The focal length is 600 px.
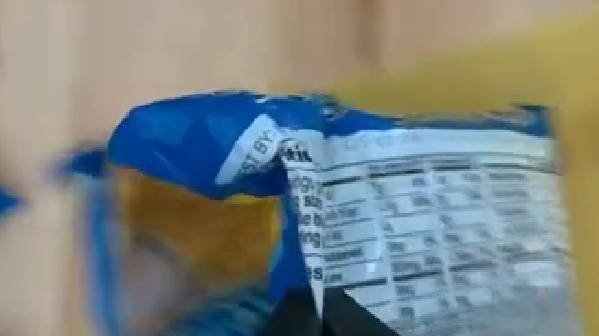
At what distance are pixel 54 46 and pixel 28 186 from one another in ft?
0.218

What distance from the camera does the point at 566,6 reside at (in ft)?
0.681

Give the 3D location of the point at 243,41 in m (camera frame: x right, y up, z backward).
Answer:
(-0.023, 0.051, -0.244)

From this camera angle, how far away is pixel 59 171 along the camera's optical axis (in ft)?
0.867

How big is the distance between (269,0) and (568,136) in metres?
0.123

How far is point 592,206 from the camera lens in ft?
0.639

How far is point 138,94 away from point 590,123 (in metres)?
0.175

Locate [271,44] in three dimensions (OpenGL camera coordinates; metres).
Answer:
(-0.012, 0.048, -0.240)

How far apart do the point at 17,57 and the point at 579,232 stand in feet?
0.833

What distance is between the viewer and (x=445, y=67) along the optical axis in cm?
21.7

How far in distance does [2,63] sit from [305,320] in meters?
0.257

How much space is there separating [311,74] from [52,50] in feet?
0.426

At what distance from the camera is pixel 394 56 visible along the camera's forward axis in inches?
8.80

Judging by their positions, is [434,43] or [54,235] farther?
[54,235]

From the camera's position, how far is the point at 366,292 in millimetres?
121

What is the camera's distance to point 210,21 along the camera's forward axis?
25.1 centimetres

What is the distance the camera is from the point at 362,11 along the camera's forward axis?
230 millimetres

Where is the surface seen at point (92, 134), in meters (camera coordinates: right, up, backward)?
(-0.092, 0.015, -0.262)

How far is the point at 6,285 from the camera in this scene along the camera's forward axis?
0.265 m

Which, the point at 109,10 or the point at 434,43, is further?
the point at 109,10
